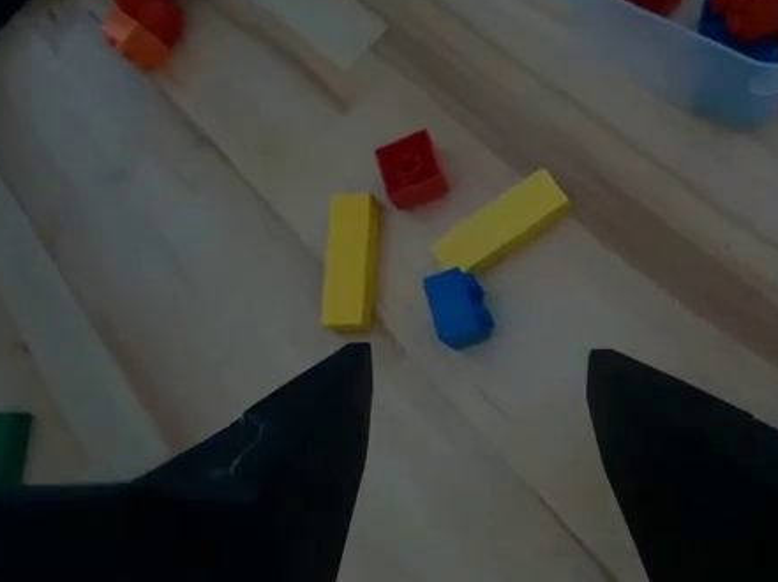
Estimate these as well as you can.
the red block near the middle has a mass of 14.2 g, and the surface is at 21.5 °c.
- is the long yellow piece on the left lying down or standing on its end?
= lying down
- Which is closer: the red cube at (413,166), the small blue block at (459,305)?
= small blue block
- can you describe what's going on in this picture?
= a few toy blocks are scattered on a light wood surface, with two yellow ones, a red one and a blue one near the middle. two dark gripper fingers reach in from the bottom, and a see-through plastic container with red and blue pieces is in the top right corner. there's also something red and orange at the top left and a bit of something green at the left edge.
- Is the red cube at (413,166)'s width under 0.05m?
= yes
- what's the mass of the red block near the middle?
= the red block has a mass of 14.2 g.
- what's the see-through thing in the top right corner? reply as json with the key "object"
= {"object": "plastic container"}
